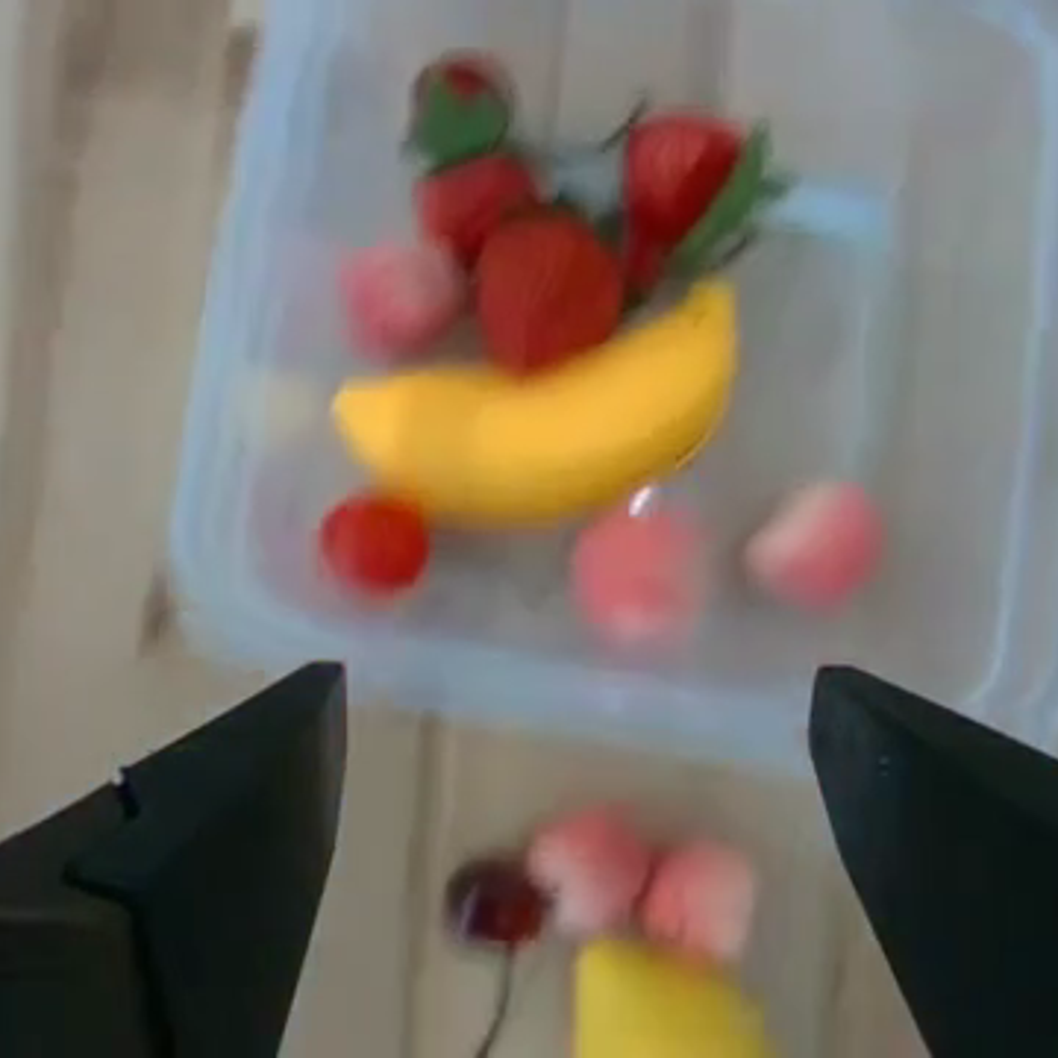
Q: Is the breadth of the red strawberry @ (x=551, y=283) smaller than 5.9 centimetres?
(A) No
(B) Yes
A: (B) Yes
